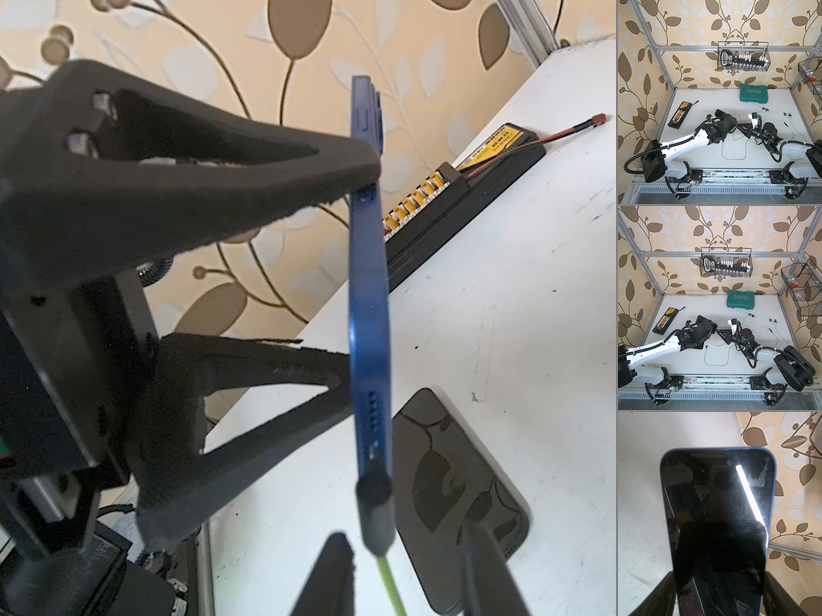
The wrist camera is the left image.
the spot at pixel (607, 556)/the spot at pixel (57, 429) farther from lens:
The spot at pixel (607, 556)
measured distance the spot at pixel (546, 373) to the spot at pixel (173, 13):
58 cm
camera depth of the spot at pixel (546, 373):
32 cm
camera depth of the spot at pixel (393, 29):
68 cm
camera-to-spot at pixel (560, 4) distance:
63 cm
